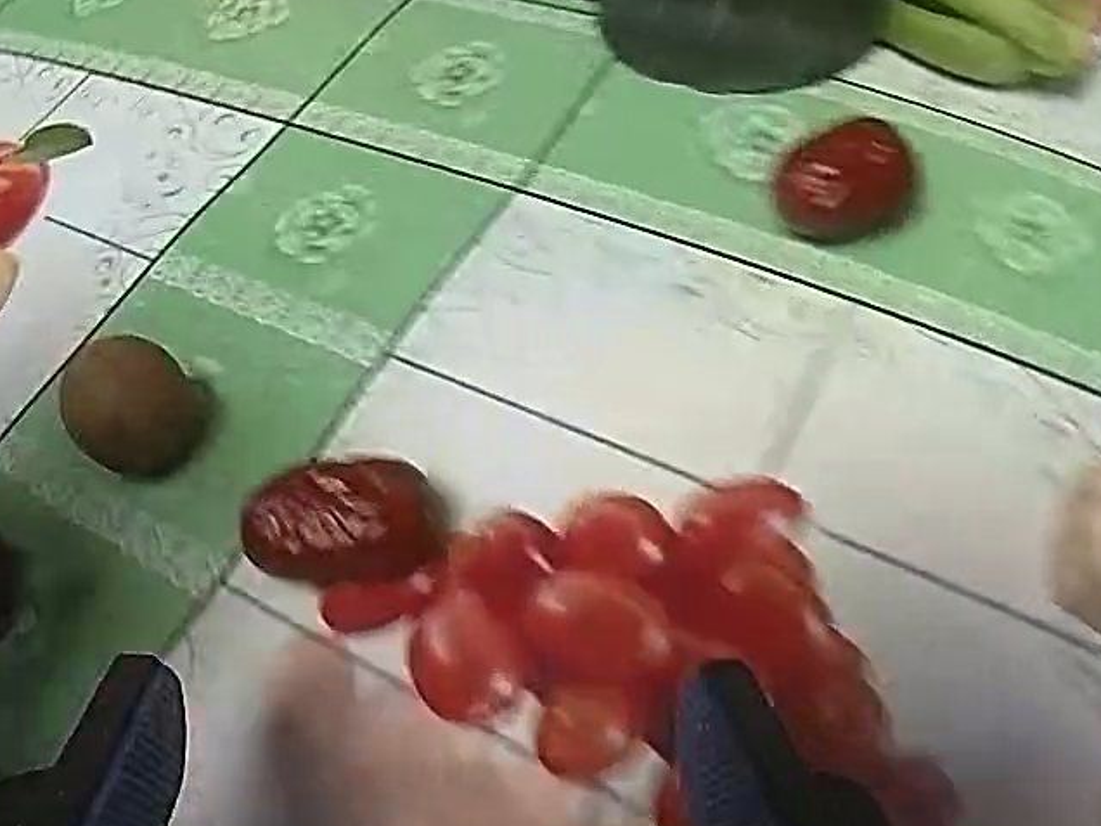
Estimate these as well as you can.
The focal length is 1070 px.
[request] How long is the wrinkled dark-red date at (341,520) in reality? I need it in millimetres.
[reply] 31 millimetres
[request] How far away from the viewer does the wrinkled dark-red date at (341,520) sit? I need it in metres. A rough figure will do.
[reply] 0.15 metres
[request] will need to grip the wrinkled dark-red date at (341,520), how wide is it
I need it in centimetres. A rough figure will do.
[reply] 2 centimetres
